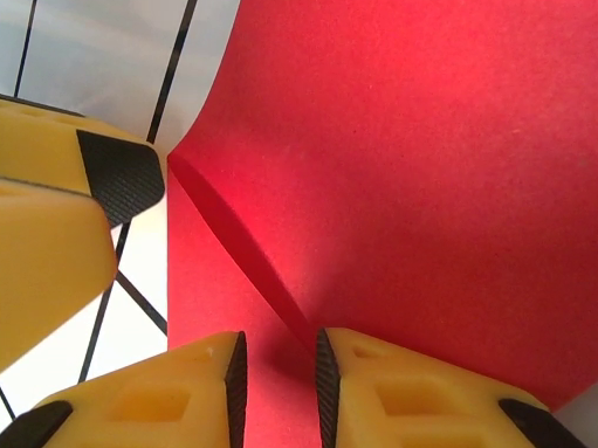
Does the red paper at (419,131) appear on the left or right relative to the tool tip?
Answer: right
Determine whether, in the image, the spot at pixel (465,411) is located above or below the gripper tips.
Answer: below
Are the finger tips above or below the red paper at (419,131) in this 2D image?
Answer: below
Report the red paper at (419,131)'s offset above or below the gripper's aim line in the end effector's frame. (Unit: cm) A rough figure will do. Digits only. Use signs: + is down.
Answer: -4
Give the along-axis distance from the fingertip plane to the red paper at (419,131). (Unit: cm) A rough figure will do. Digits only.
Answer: 1
